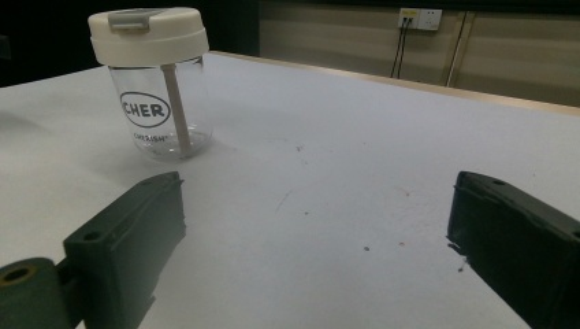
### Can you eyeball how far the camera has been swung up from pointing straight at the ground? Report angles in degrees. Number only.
57

